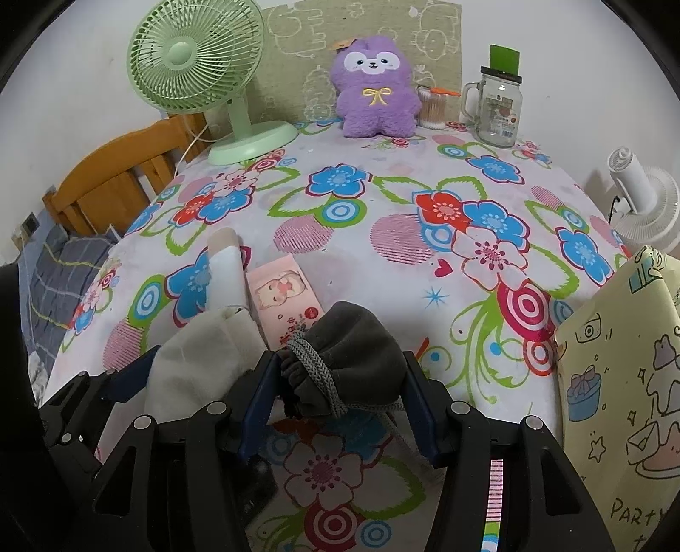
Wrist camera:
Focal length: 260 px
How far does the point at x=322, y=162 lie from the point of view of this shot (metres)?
0.316m
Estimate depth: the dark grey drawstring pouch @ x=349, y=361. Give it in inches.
4.2in
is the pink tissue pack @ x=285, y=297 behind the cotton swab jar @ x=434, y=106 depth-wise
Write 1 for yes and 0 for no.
0
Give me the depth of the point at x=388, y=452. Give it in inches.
4.5in
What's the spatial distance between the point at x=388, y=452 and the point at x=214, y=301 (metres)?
0.146m
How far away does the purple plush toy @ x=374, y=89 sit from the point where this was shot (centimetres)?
31.0cm
